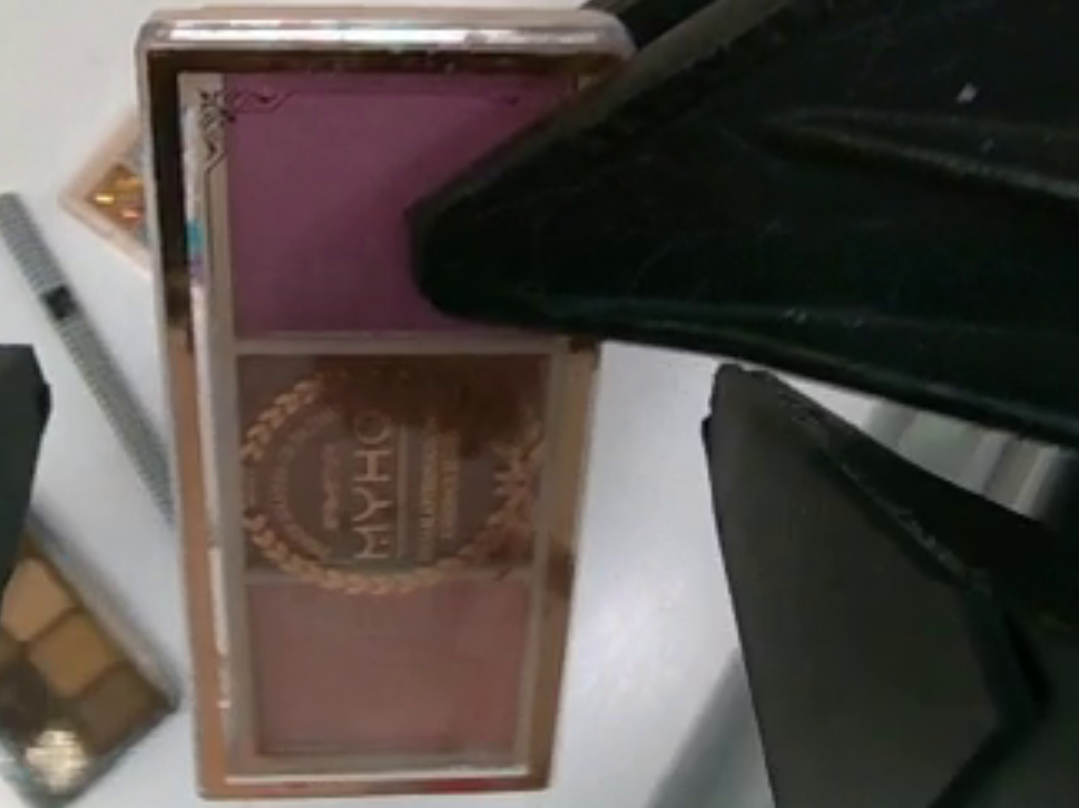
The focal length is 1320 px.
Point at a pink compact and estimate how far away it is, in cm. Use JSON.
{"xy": [385, 452], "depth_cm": 14.6}
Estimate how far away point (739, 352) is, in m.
0.127
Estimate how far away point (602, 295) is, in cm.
12.6
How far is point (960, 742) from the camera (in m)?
0.085
